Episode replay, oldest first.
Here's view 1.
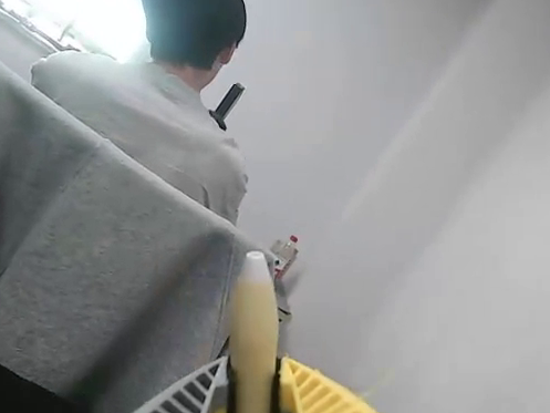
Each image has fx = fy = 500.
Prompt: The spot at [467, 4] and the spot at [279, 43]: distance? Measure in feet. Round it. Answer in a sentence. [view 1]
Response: The spot at [467, 4] and the spot at [279, 43] are 3ft apart.

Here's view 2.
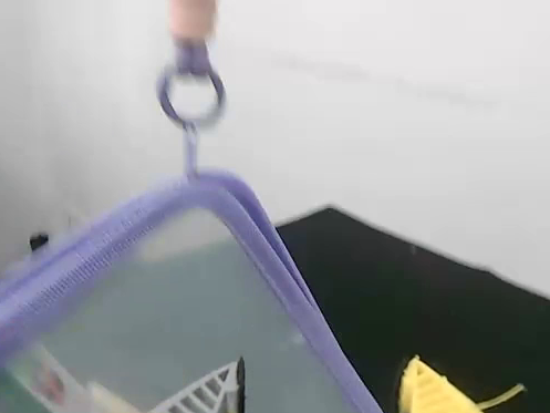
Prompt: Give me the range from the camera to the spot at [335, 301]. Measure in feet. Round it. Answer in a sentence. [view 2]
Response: The z-distance from the camera to the spot at [335, 301] is 2ft.

